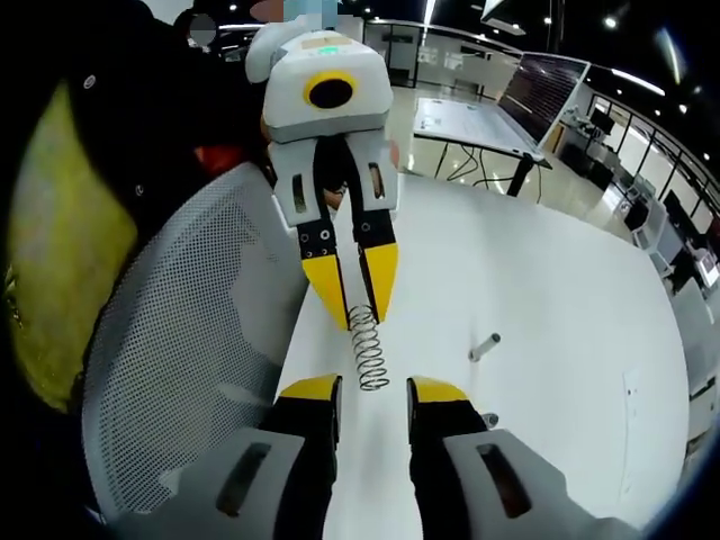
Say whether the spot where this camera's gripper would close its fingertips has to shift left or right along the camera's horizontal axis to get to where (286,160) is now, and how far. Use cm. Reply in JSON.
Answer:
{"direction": "left", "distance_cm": 5.8}

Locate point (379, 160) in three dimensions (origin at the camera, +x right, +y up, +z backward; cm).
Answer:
(0.6, 7.6, -14.5)

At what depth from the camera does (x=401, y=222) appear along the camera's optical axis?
0.406 metres

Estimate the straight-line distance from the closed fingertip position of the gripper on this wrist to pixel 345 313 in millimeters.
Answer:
46

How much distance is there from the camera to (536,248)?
38.8 cm

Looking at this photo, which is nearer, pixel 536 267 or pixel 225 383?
pixel 225 383

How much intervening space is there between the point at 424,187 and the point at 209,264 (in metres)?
0.436

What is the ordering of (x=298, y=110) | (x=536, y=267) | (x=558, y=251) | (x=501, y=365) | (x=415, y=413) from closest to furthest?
(x=415, y=413) → (x=298, y=110) → (x=501, y=365) → (x=536, y=267) → (x=558, y=251)

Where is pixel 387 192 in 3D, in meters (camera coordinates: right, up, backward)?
(0.011, 0.052, -0.145)

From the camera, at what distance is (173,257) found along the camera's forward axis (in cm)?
16.8

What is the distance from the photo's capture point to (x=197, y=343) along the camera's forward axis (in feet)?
0.619

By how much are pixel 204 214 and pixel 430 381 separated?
243 mm

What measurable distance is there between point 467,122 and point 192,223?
0.541 metres

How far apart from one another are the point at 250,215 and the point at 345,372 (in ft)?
0.691

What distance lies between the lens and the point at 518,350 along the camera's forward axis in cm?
26.4

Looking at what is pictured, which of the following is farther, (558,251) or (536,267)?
(558,251)

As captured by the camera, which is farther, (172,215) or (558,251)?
(558,251)

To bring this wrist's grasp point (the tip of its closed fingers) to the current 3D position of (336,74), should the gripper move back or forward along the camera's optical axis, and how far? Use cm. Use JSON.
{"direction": "back", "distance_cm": 4.0}

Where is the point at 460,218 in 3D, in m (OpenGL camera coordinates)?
(0.172, 0.106, -0.422)

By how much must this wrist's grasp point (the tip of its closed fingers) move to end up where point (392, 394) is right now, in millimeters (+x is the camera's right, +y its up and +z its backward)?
(20, -68, -109)

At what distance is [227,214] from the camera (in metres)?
0.220

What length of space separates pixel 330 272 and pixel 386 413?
0.572 feet

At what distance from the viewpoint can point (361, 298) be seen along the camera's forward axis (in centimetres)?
30.9

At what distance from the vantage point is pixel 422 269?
342 millimetres

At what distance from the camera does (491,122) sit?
17.08 inches

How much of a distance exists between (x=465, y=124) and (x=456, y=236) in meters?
0.263

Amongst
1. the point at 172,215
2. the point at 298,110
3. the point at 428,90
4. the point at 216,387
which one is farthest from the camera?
the point at 428,90
